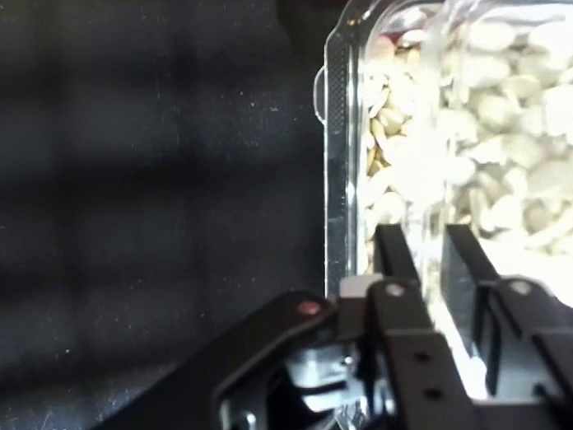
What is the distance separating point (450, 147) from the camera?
0.239 m

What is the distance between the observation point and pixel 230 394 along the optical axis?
0.097 m

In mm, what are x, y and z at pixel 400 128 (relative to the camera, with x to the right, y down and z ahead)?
(47, -36, 245)

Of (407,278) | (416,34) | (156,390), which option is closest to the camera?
(156,390)

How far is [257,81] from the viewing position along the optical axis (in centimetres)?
26.4

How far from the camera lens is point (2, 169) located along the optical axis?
254mm

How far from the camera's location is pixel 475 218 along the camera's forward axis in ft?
0.794

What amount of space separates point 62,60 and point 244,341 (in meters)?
0.183

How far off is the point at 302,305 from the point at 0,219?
0.184 metres

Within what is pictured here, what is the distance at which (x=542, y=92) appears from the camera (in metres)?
0.238

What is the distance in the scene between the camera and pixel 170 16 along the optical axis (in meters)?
0.252

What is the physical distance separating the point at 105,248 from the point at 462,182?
0.507 ft

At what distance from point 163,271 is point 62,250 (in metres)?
0.043

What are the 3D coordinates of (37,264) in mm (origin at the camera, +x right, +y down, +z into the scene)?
(-106, 21, 265)

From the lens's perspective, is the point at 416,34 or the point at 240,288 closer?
the point at 416,34

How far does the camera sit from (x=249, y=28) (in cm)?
25.8

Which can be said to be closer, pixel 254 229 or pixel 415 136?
pixel 415 136

